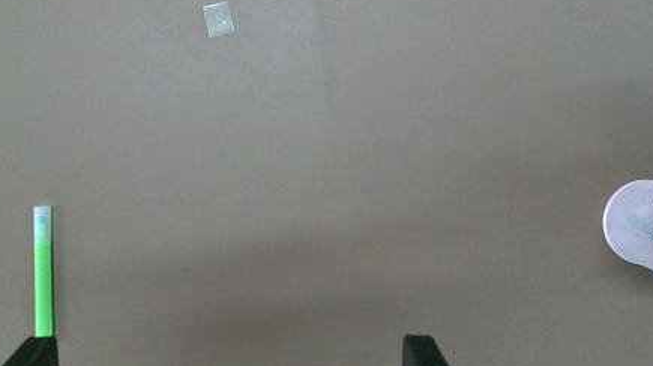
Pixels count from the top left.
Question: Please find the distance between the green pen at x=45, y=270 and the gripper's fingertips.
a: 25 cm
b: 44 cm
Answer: b

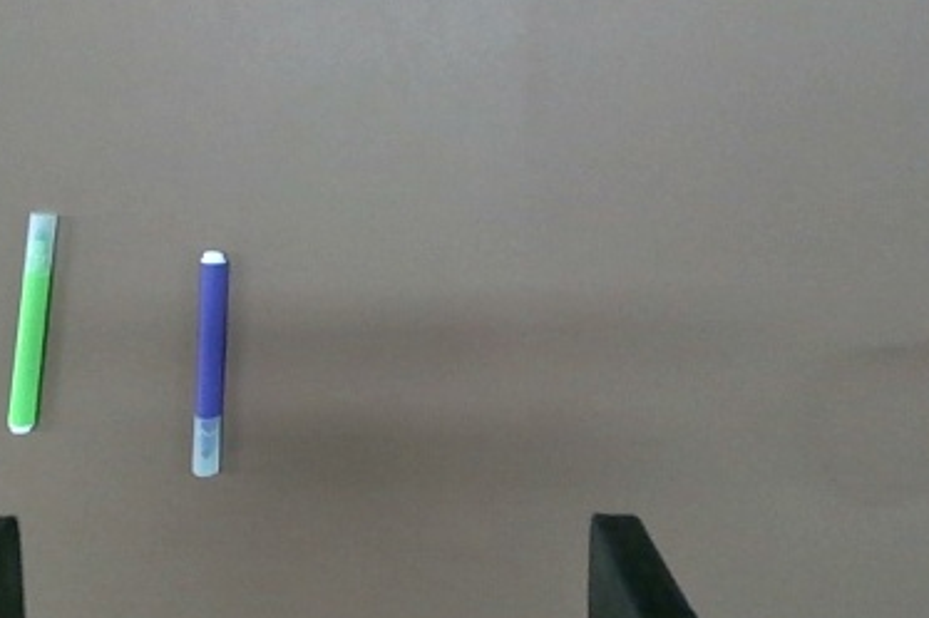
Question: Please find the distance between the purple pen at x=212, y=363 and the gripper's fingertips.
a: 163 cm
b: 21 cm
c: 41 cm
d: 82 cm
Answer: c

